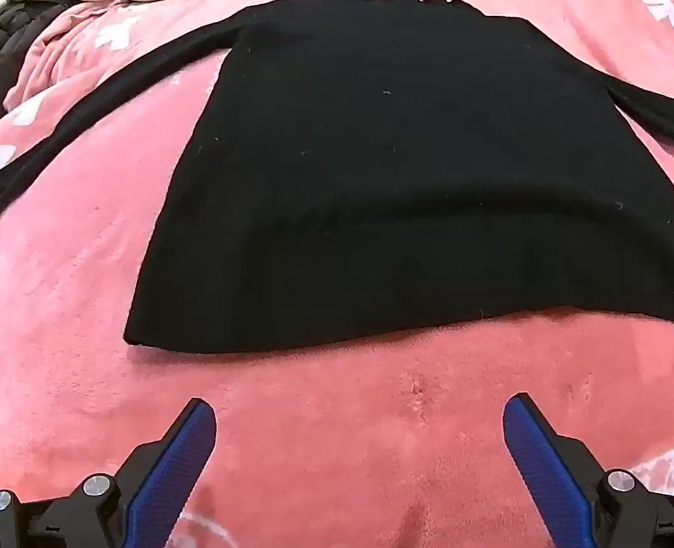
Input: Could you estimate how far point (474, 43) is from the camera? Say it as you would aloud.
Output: three hundred twenty-six millimetres
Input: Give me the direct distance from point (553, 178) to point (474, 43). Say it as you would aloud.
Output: two hundred eleven millimetres
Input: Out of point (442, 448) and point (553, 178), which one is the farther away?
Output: point (553, 178)
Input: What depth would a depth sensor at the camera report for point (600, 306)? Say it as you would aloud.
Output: one hundred seventy-six millimetres
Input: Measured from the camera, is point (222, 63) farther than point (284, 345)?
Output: yes
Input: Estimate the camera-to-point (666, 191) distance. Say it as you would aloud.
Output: two hundred eighteen millimetres
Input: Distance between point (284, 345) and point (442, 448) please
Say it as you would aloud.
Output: eighty-two millimetres
